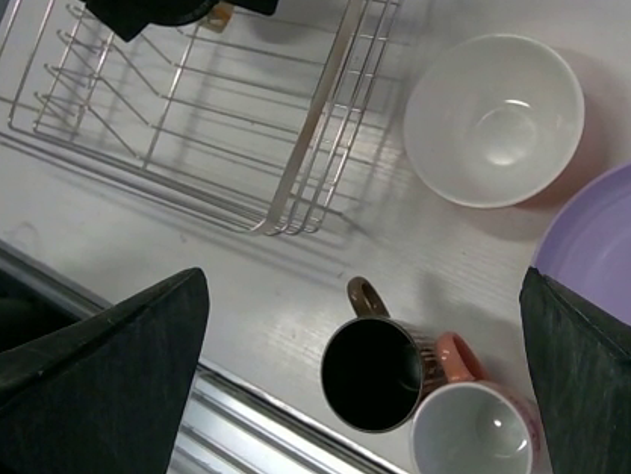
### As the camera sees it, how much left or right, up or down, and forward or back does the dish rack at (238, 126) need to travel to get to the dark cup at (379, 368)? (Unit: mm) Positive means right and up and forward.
+128, -182, -137

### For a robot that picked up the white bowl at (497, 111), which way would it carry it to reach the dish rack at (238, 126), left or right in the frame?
left

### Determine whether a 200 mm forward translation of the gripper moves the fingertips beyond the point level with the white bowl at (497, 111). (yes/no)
no

